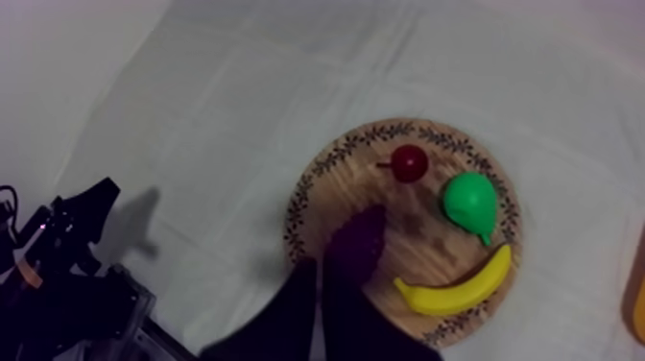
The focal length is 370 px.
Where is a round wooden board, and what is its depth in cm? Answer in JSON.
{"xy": [435, 254], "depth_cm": 44.3}
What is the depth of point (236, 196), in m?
0.513
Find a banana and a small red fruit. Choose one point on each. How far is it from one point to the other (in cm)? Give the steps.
Banana: pixel (431, 300), depth ≈ 39.9 cm
Small red fruit: pixel (408, 159), depth ≈ 44.4 cm
Offset across the image ≈ 16.3 cm
Depth offset = 44.4 - 39.9 = 4.5 cm
Distance = √(offset across the image² + depth offset²) = √(16.3² + 4.5²) = 16.9 cm
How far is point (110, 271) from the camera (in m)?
0.477
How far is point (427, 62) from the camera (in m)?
0.512
